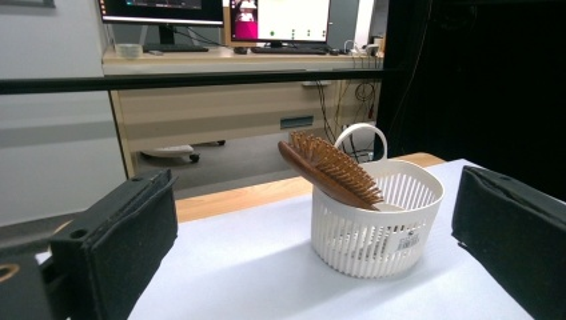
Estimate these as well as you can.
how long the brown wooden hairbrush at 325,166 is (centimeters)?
10.9
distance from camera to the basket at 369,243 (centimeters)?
31.1
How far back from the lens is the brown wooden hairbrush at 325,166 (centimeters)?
27.4
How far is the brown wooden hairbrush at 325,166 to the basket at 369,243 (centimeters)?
10.6
